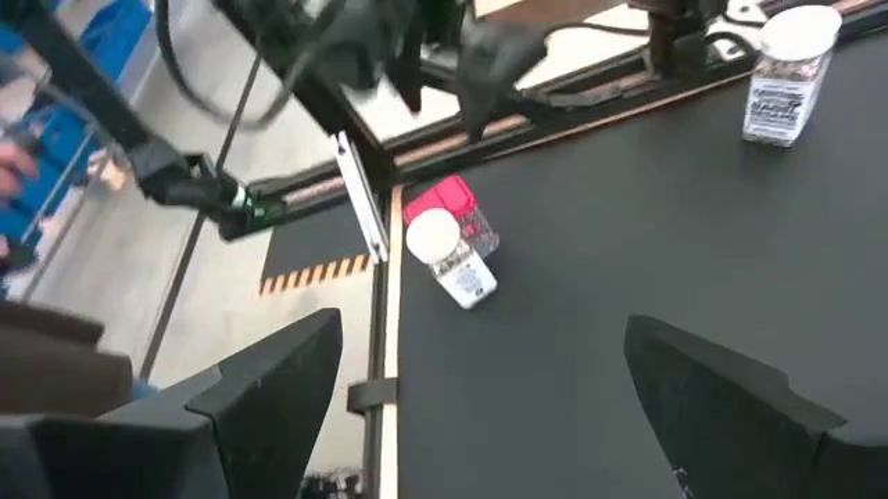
The lateral move that lines the hand up with the white round lid at (799,32) is 25.0 centimeters right.
The approach depth from the fingertips to the white round lid at (799,32) is about 27.1 centimeters.
In the wrist view, the vertical jog that puts the tool tip in line with the white round lid at (799,32) is 9.1 centimeters up.
